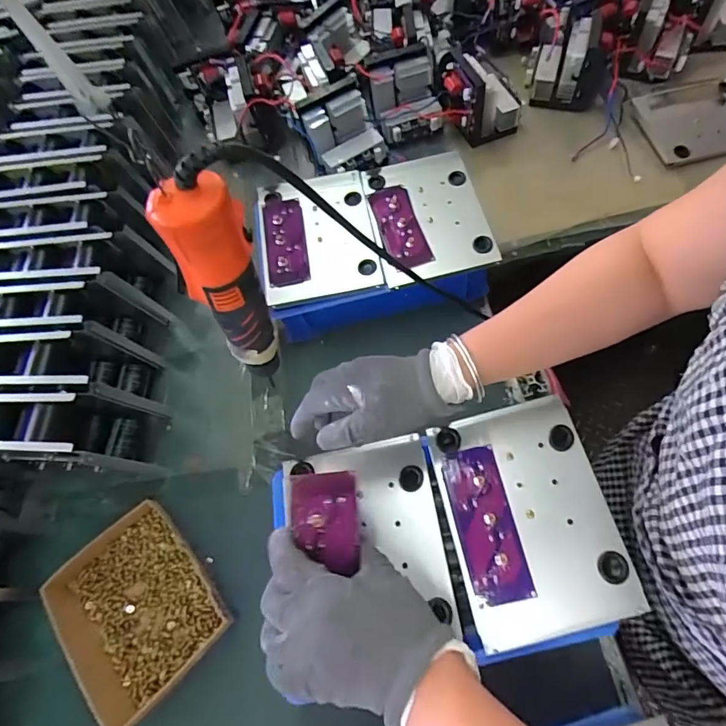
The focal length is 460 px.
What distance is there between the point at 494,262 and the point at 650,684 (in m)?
0.46

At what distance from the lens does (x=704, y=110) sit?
2.229 feet

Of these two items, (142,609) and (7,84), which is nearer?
(142,609)

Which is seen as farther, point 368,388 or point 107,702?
point 107,702

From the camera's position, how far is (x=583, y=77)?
684mm

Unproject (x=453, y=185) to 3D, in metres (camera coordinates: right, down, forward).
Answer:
(0.131, -0.253, 0.617)

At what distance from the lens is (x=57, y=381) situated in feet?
1.70

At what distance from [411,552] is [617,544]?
0.19 metres

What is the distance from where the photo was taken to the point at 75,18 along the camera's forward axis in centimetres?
82.8

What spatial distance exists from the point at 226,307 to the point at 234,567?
35.7 cm

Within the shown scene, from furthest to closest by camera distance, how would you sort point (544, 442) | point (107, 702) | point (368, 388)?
point (107, 702) > point (544, 442) > point (368, 388)

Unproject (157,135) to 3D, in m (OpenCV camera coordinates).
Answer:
(-0.332, -0.377, 0.757)

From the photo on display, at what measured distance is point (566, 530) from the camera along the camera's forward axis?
43.0 centimetres

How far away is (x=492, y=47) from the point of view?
789mm

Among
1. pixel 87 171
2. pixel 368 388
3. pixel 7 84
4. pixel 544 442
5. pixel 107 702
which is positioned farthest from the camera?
pixel 7 84

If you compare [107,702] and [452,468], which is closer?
[452,468]

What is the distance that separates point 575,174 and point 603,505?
2.017 feet

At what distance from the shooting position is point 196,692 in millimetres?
554

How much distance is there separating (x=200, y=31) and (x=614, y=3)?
84.3 cm

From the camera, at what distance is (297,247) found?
0.60m

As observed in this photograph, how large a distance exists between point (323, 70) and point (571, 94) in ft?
1.39

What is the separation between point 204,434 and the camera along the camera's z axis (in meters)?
0.71

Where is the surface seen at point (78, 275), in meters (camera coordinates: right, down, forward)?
(-0.329, -0.108, 0.568)
